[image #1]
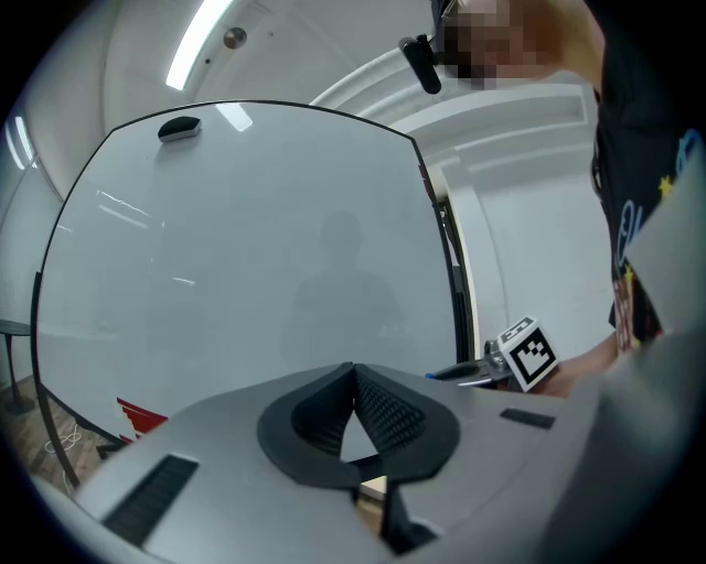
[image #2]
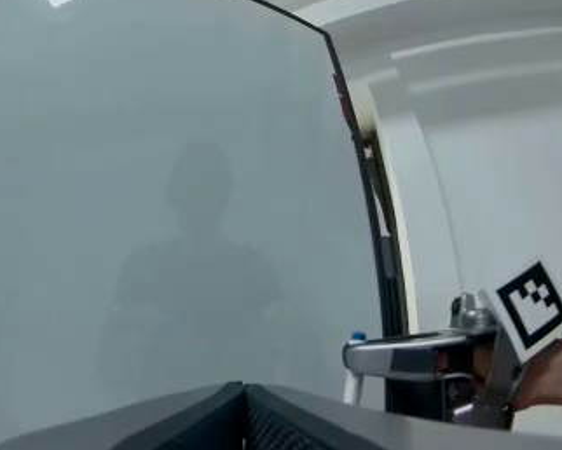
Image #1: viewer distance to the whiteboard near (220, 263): 222 millimeters.
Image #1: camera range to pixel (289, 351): 233 millimeters.
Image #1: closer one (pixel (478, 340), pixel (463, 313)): Pixel (463, 313).
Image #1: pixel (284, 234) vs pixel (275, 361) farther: Pixel (284, 234).
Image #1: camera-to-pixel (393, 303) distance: 308 millimeters.
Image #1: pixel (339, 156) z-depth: 344 millimeters.
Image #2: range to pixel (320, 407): 80 millimeters.
